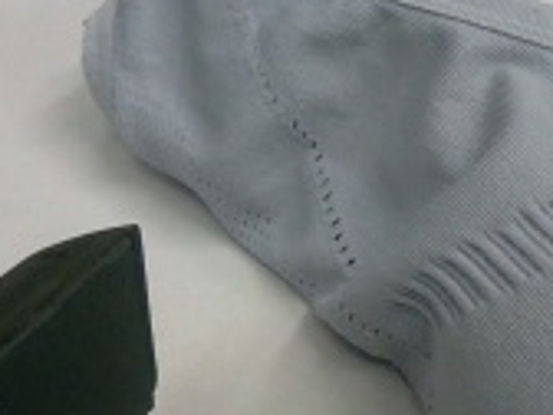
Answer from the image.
Q: Give the depth of point 245,390 relative to the camera. Use a full sentence.
A: Looking through the camera, point 245,390 is about 19.5 centimeters away.
Q: Work out which of point 340,406 and point 156,153 is closer to the camera. Use a full sentence.
A: Between point 156,153 and point 340,406, the nearer to the camera turns out to be point 340,406.
Q: How much more remote from the camera is point 403,93 than point 551,291? Use a full sentence.
A: The distance from the camera to point 403,93 exceeds that to point 551,291 by 3.8 centimeters.
Q: Estimate the distance from the camera to point 432,288. Use a full sentence.
A: The depth of point 432,288 is 16.4 centimeters.
Q: Point 245,390 and point 340,406: distance? Use a full sentence.
A: The vector from point 245,390 to point 340,406 has a length of 2.6 centimeters.
